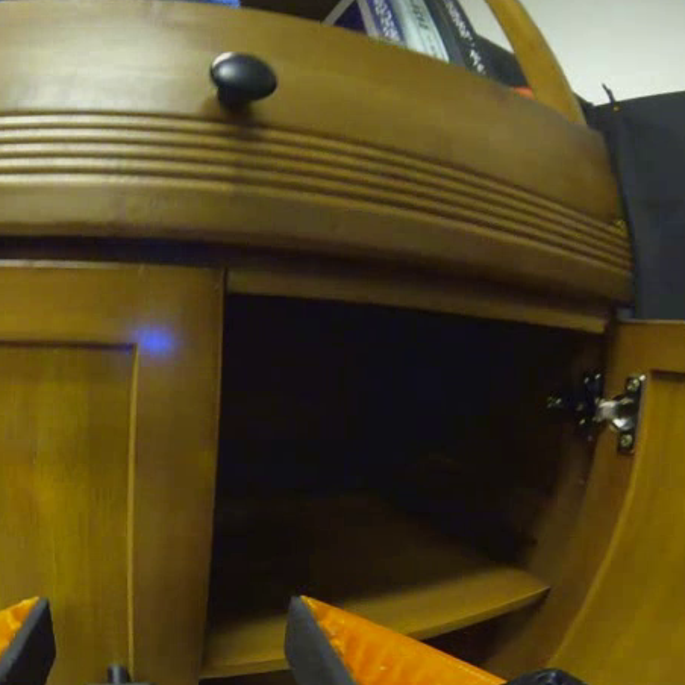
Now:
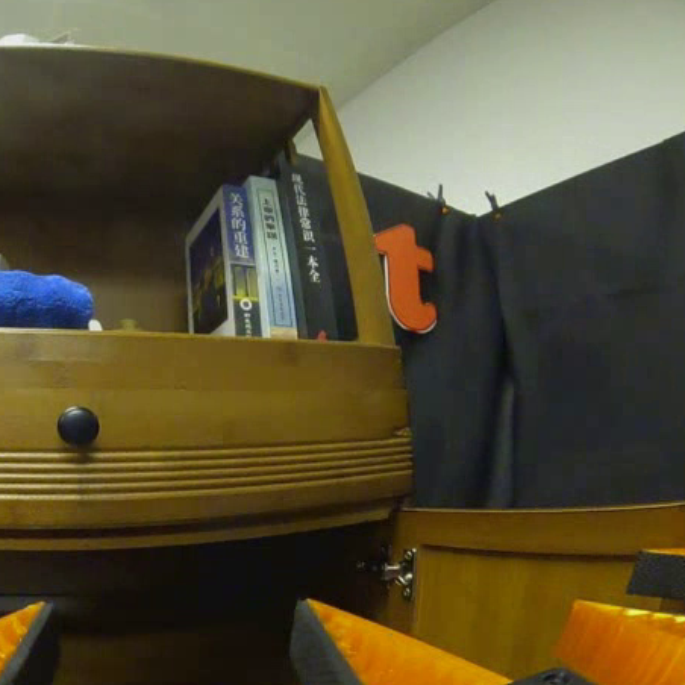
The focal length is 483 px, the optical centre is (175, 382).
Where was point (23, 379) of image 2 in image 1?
[151, 38]
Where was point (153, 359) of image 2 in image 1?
[335, 46]
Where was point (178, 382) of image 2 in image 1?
[373, 72]
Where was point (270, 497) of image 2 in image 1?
[502, 248]
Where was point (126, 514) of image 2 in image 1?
[310, 225]
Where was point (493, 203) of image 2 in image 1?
[610, 96]
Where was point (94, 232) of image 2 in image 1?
hidden
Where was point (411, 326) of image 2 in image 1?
hidden
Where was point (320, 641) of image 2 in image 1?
on the gripper
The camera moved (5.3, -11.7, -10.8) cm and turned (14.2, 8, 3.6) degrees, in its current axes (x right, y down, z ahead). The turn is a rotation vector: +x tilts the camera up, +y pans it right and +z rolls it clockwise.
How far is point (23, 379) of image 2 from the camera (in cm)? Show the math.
In image 1: (151, 38)
Lens distortion: too large to triangulate
Depth by eye ≈ 29.3 cm
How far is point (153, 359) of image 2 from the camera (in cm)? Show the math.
In image 1: (335, 46)
Lens distortion: too large to triangulate
Depth by eye ≈ 31.5 cm
